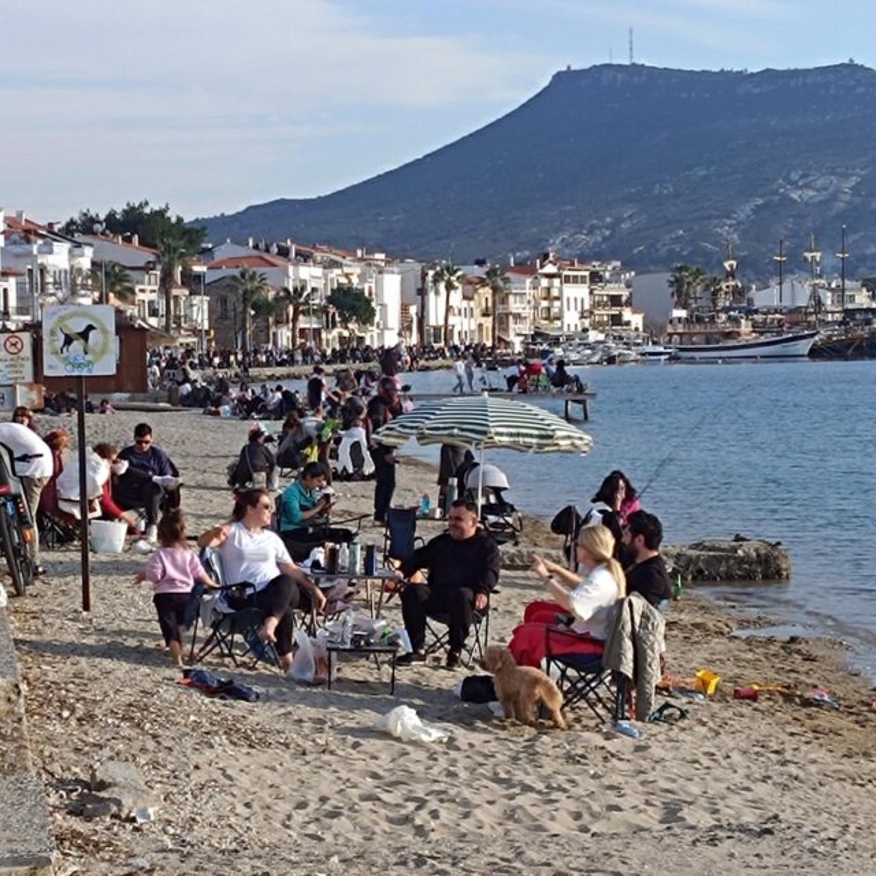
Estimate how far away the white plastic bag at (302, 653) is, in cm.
1149.2
